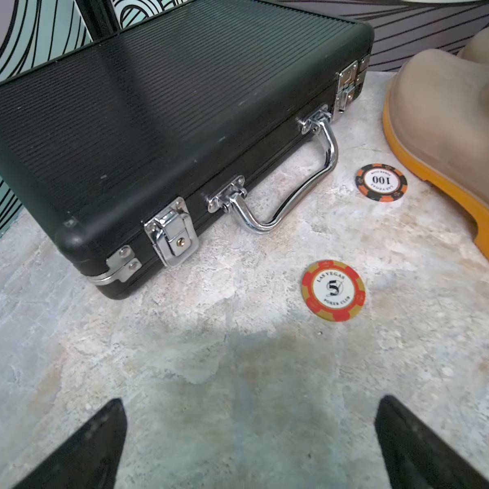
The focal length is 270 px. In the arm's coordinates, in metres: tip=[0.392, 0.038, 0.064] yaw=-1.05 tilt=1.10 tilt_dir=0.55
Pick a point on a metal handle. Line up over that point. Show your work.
Metal handle: at (230, 197)
Going straight down, the gripper lands at: (260, 424)
Gap right in the image ≈ -0.016 m
Gap up in the image ≈ 0.123 m
Image right, in the arm's axes = (cos(yaw), sin(yaw)) = (cos(-1.05), sin(-1.05)) = (0.498, -0.867)
Image up, in the arm's axes = (-sin(yaw), cos(yaw)) = (0.867, 0.498)
Move = gap right × image right + gap up × image up = -0.016 × (0.498, -0.867) + 0.123 × (0.867, 0.498) = (0.099, 0.075) m
Target = tip + move = (0.392, 0.038) + (0.099, 0.075) = (0.491, 0.113) m
Length of the move = √(0.099² + 0.075²) = 0.124 m
Lined up before moving (within 0.02 m)? 0.124 ≥ 0.02, so no
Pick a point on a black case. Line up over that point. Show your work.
Black case: at (168, 109)
Going straight down, the gripper lands at: (260, 424)
Gap right in the image ≈ -0.057 m
Gap up in the image ≈ 0.172 m
Image right, in the arm's axes = (cos(yaw), sin(yaw)) = (cos(-1.05), sin(-1.05)) = (0.498, -0.867)
Image up, in the arm's axes = (-sin(yaw), cos(yaw)) = (0.867, 0.498)
Move = gap right × image right + gap up × image up = -0.057 × (0.498, -0.867) + 0.172 × (0.867, 0.498) = (0.121, 0.135) m
Target = tip + move = (0.392, 0.038) + (0.121, 0.135) = (0.513, 0.173) m
Length of the move = √(0.121² + 0.135²) = 0.181 m
Lined up before moving (within 0.02 m)? 0.181 ≥ 0.02, so no
